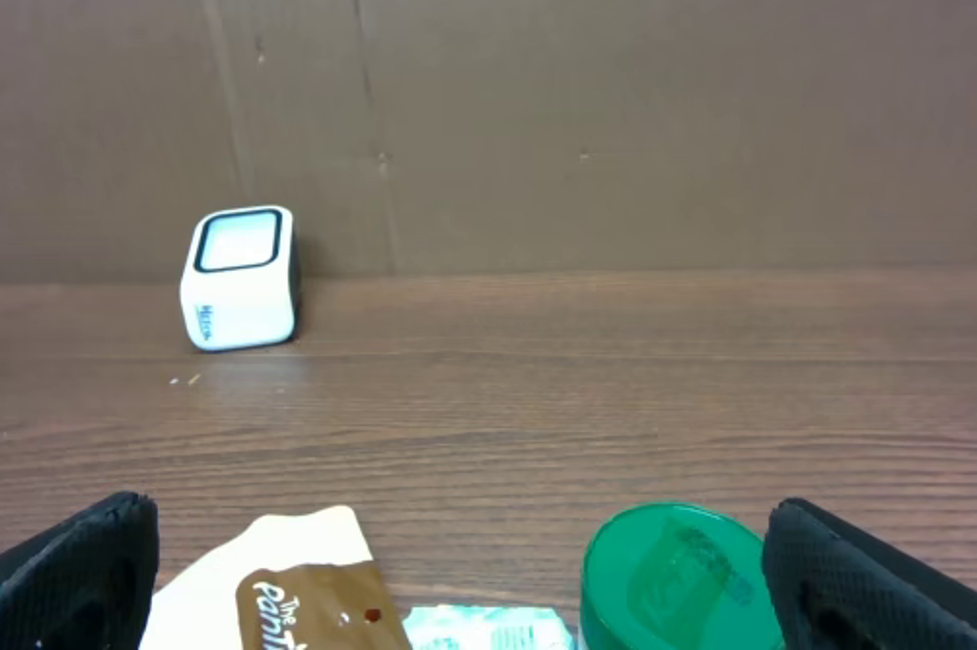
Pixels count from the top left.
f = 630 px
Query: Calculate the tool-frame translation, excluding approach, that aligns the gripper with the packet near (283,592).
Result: 7.8 centimeters to the left, then 15.4 centimeters down
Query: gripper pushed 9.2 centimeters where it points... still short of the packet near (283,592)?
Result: yes
